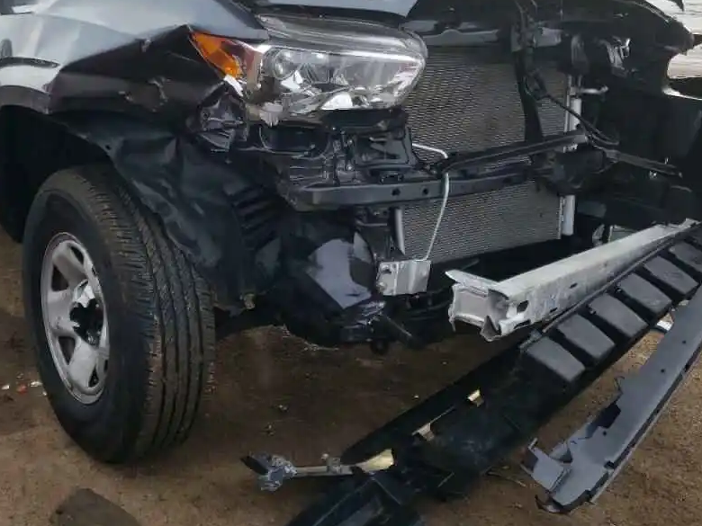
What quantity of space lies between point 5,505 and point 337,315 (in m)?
1.15

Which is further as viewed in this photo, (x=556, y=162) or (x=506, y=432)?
(x=556, y=162)

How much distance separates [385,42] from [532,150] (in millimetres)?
772

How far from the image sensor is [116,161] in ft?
8.34

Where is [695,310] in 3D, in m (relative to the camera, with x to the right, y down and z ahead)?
(0.98, 0.13, 2.84)

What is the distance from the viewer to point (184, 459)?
2998mm

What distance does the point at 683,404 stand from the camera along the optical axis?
141 inches

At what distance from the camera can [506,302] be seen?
2.28 m

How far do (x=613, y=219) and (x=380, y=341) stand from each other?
3.67 feet

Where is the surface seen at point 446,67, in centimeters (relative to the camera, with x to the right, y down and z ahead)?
(27, -55, 266)

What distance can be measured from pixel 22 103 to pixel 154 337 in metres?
0.85

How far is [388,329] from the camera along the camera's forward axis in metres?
2.54

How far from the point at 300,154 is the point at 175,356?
695mm

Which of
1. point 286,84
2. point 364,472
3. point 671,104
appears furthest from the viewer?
point 671,104

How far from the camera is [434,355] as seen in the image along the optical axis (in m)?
3.91

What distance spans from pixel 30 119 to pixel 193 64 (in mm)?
974

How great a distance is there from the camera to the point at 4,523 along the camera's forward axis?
8.62ft

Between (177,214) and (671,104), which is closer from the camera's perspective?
(177,214)

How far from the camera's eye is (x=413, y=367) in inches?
149

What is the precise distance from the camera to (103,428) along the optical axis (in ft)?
9.09

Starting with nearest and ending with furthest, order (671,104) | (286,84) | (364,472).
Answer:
(286,84), (364,472), (671,104)

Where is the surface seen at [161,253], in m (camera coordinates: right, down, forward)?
(-0.52, -0.03, 2.56)
